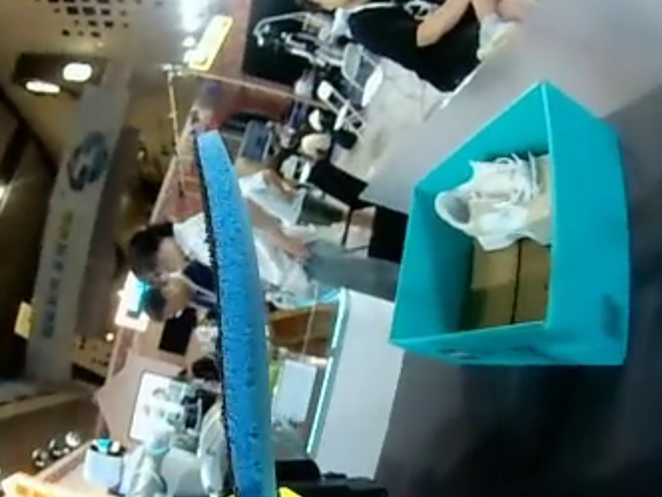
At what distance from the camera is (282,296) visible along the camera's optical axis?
1684 mm

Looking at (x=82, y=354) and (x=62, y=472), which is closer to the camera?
(x=62, y=472)

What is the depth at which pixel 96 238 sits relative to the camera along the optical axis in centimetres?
587.7

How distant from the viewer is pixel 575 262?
36.3cm

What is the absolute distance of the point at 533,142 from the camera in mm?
526

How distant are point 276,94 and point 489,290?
19.900 feet

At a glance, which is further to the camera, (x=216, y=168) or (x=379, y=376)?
(x=379, y=376)

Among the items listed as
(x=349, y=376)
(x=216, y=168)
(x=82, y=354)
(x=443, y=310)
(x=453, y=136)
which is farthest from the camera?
(x=82, y=354)

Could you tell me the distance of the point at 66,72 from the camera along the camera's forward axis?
204.95 inches

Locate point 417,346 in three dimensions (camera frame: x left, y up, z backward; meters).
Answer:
(-0.133, -0.142, -0.613)

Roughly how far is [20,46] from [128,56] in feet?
5.86

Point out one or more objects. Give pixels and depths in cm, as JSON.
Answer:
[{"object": "teal shoebox", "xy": [587, 248], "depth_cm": 37.5}]

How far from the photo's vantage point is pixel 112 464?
1638 mm

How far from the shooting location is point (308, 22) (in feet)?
18.09

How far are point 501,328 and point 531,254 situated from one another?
24.1cm

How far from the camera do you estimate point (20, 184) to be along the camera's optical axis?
5.41 meters

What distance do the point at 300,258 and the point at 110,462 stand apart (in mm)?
1354

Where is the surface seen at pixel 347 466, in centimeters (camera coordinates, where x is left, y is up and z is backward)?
(-7.4, -71.1, -125.8)
